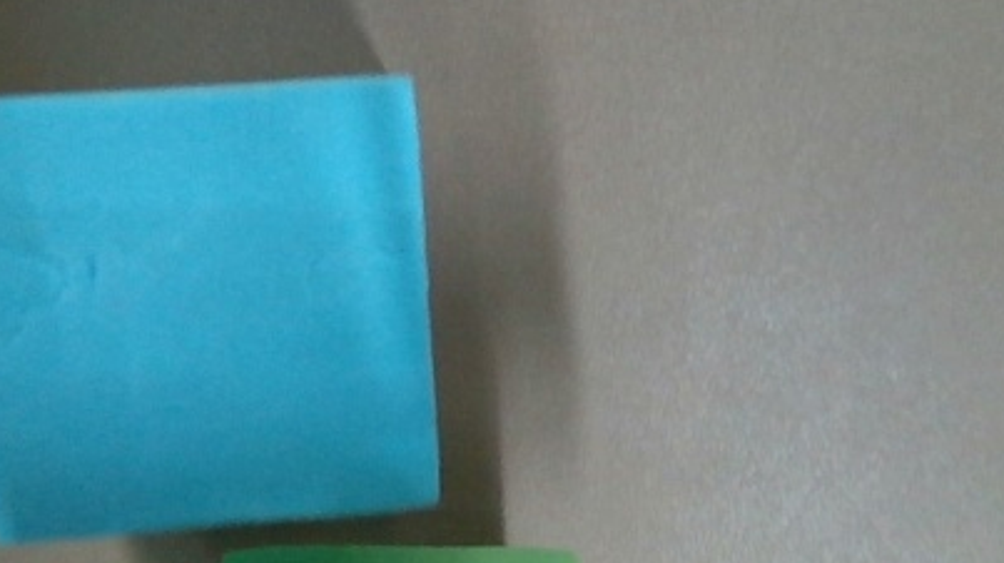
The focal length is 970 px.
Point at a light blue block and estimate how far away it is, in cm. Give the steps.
Location: (190, 292)
Endpoints: (165, 91), (192, 526)
Span in the image = sqrt((192 - 165)^2 + (526 - 91)^2) = 436 px
Real span: about 5.7 cm
Distance = focal length * real span / span in the image = 970 * 5.7 / 436 = 12.7 cm
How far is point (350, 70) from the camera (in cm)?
17.8
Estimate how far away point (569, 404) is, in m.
0.19
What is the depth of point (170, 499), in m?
0.13
